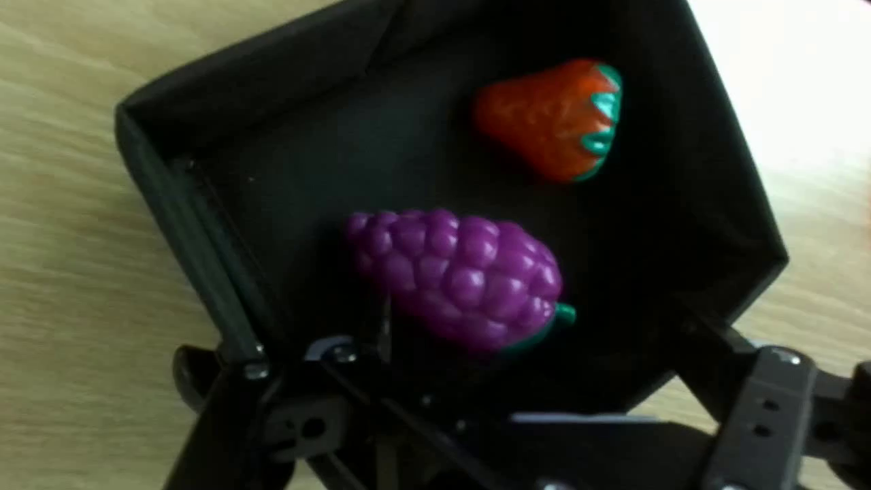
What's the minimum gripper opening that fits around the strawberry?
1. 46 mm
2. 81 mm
1
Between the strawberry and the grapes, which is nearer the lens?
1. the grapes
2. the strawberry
1
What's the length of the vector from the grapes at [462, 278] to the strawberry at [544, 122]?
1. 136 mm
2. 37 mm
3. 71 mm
3
